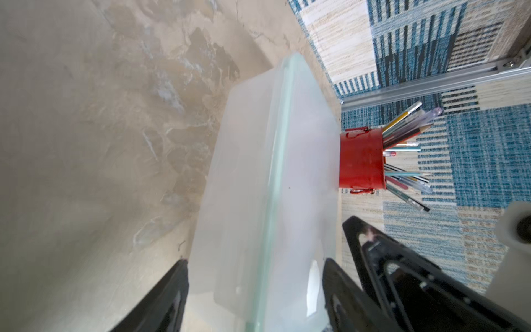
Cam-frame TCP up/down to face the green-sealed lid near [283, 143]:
up
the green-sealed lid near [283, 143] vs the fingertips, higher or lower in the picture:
higher
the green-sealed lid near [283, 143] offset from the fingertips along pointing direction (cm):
5
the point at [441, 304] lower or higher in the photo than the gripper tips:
lower
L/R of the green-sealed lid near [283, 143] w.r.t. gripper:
right
